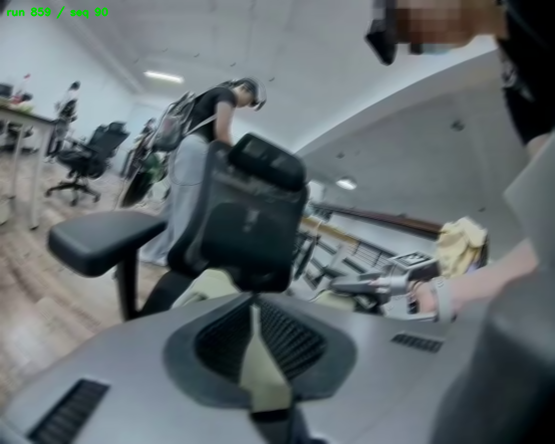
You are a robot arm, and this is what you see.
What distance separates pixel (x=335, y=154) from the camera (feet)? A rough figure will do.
14
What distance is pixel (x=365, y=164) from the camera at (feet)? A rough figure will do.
13
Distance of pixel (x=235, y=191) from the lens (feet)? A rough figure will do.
2
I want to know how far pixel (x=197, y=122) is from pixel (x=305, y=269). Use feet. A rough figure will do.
5
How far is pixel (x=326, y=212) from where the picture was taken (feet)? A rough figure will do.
5
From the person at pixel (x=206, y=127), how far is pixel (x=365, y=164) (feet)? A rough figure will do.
15
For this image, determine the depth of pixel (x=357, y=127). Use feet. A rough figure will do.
6
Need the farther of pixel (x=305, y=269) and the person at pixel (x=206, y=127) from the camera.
pixel (x=305, y=269)
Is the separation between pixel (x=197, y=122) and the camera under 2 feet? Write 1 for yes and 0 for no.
0
